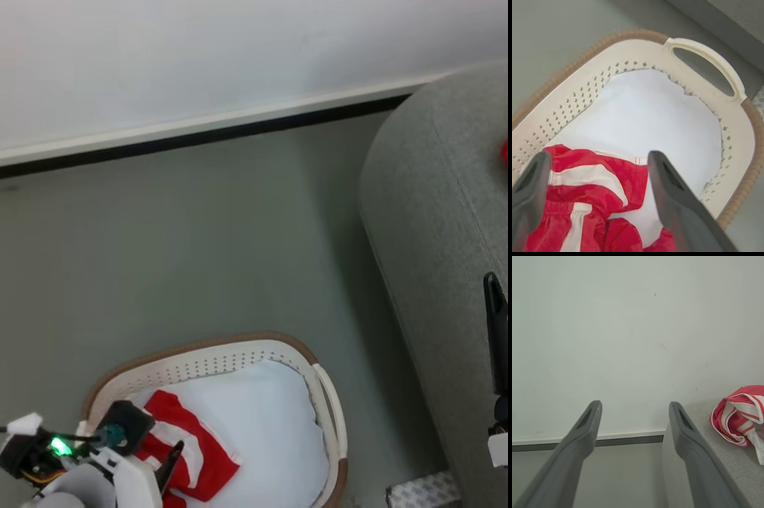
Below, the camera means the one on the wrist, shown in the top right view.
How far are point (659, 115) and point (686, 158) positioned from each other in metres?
0.07

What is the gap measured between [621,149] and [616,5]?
0.33 m

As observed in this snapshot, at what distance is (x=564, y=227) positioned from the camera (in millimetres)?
248

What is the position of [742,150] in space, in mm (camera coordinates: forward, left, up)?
(309, -122, -30)

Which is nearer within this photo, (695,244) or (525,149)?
(695,244)

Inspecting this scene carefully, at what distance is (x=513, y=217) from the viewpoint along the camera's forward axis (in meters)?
0.07

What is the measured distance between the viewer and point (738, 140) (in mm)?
318

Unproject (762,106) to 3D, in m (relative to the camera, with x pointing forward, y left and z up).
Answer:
(0.491, -0.227, 0.035)

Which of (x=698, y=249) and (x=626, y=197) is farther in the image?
(x=626, y=197)

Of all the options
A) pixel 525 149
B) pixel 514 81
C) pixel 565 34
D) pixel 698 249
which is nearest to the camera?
pixel 698 249

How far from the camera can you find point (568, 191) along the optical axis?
0.931 feet

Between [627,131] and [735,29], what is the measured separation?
0.24 metres

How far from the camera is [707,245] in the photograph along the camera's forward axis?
6.6cm

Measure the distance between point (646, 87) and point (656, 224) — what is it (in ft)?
0.64

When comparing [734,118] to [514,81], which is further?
[514,81]

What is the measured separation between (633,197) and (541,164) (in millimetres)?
231

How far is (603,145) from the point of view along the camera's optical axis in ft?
1.15

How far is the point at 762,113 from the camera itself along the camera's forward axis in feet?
1.60

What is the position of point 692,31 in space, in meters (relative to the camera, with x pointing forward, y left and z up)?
(0.510, -0.105, 0.186)

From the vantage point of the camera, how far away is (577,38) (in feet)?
1.53

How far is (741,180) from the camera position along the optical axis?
0.28 metres

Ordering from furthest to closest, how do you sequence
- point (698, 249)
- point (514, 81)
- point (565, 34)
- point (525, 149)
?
point (565, 34), point (514, 81), point (525, 149), point (698, 249)
